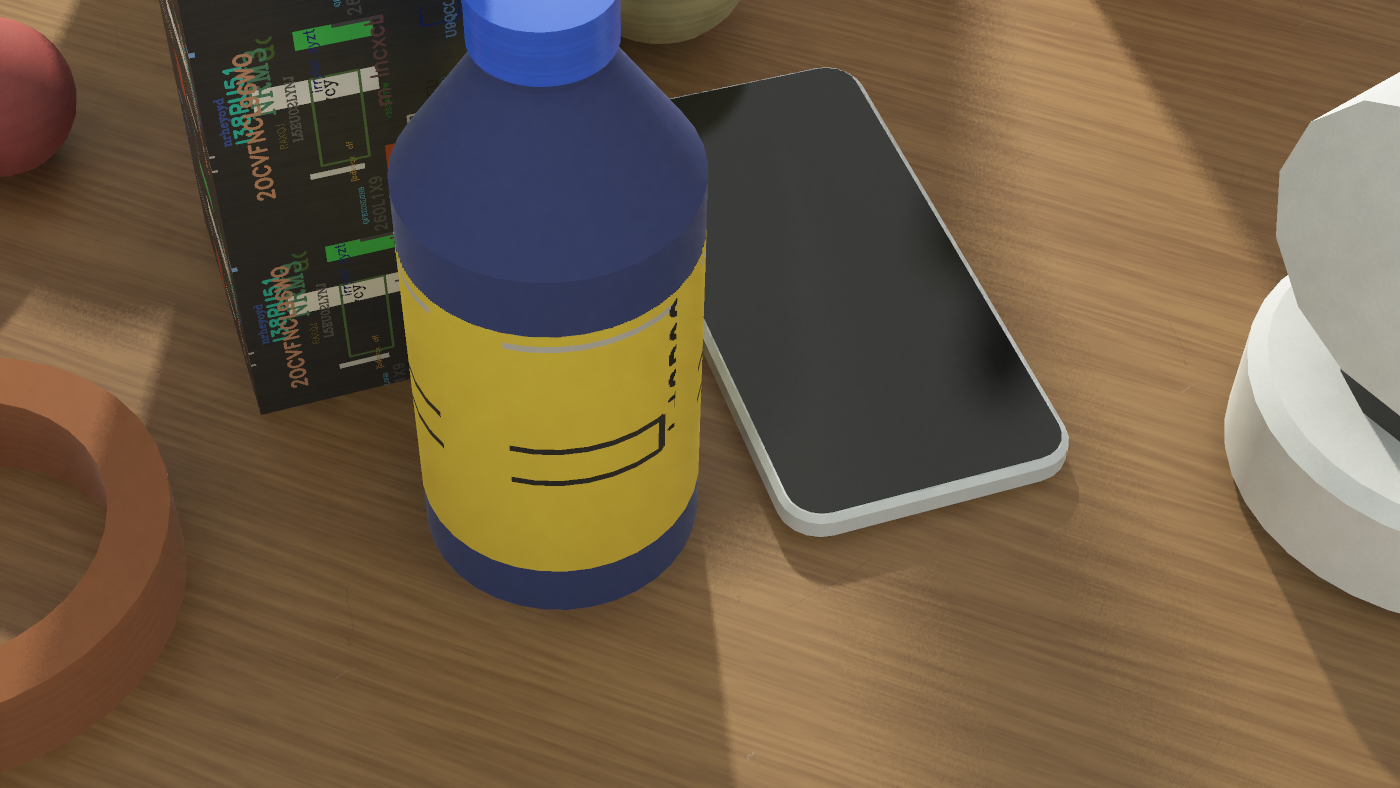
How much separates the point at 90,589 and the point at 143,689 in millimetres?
28

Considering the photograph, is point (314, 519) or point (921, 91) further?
point (921, 91)

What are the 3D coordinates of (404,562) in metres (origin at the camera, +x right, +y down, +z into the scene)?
(-0.070, 0.040, 0.505)

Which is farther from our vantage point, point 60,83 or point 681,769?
point 60,83

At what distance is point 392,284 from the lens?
1.693 ft

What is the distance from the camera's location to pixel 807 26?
64.1 cm

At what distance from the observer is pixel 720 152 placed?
59.1cm

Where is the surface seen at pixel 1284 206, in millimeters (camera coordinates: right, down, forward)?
(128, -41, 468)

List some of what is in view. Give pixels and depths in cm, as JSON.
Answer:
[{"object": "bottle", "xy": [553, 306], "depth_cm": 42.1}]

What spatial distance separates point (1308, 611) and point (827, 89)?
0.205 m

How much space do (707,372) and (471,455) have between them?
0.101 meters

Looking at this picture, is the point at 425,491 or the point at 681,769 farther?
the point at 425,491

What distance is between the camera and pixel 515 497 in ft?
1.533

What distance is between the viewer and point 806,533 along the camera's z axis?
51.1 cm

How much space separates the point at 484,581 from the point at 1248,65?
0.289 m

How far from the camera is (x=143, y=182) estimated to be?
589 mm

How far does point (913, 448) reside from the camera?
0.521 metres

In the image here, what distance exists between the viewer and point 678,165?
427 mm
